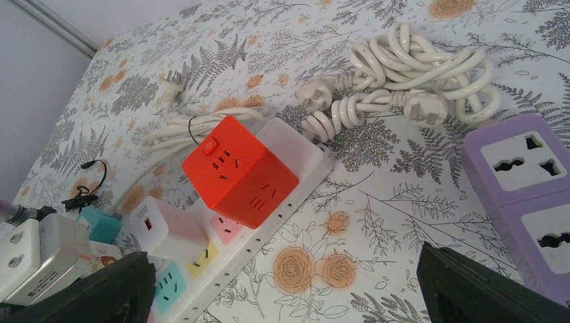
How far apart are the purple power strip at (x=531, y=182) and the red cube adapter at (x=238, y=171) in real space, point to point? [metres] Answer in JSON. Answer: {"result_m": 0.186}
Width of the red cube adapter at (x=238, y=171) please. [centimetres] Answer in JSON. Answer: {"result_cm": 5.8}
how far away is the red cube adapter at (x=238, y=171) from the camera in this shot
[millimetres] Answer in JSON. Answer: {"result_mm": 204}
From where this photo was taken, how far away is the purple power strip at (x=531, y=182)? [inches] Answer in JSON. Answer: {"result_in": 6.9}
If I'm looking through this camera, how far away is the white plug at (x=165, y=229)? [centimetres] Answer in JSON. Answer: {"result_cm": 22.5}
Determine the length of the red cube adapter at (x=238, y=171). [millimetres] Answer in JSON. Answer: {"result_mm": 81}
